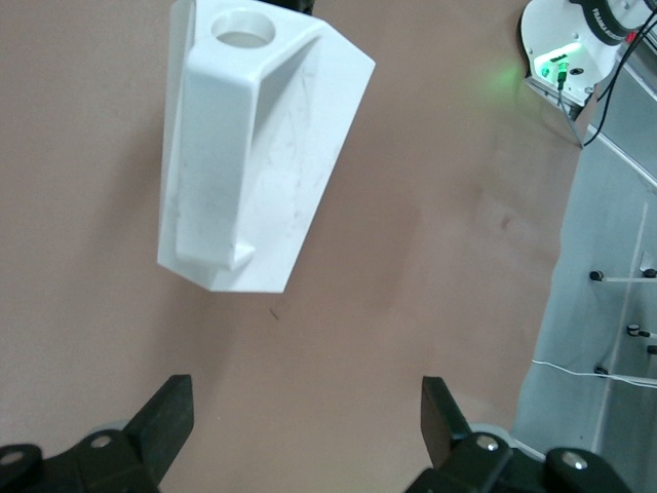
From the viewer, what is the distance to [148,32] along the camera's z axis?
46.7 cm

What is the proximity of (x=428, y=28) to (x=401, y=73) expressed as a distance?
0.102 metres

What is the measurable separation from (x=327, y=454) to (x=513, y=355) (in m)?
0.389

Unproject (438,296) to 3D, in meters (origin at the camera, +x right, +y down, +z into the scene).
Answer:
(0.176, 0.074, 0.653)

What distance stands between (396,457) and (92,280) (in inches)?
19.66

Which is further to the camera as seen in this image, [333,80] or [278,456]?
[278,456]

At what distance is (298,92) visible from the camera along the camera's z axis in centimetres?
23.4

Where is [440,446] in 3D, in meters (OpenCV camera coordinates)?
(0.034, 0.060, 0.122)

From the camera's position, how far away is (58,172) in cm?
42.7

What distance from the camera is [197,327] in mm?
489

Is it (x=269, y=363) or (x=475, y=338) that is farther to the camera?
(x=475, y=338)

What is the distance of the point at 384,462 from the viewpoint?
60.7 cm

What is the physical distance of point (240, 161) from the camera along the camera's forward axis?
0.188 meters

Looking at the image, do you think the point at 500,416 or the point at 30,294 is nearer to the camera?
the point at 30,294

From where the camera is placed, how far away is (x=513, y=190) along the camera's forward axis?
0.733 metres

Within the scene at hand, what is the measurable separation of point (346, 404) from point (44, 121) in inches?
20.21

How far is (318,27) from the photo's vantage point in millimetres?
223

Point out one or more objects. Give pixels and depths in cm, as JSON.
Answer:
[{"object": "cup", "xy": [257, 155], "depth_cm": 22.8}]
